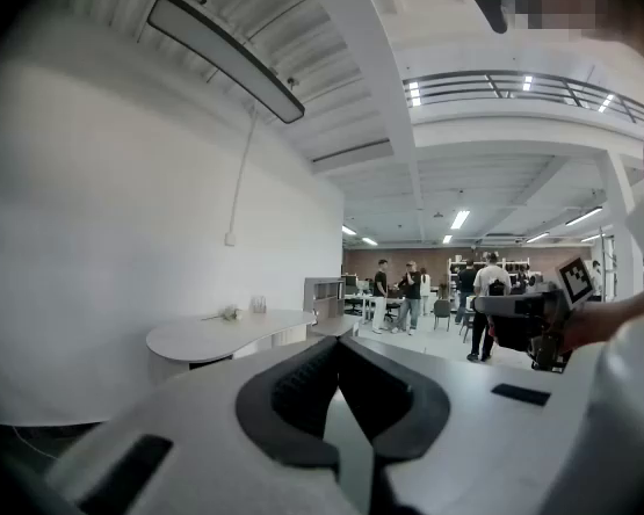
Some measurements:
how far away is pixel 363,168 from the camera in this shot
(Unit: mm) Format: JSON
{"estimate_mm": 2476}

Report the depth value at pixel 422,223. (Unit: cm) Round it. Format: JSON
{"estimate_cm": 441}

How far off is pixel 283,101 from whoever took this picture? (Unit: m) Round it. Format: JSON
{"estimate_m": 0.98}

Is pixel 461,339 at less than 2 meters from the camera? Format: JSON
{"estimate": false}

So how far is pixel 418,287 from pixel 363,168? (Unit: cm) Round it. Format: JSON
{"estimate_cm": 307}

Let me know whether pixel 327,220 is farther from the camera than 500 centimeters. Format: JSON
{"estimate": false}

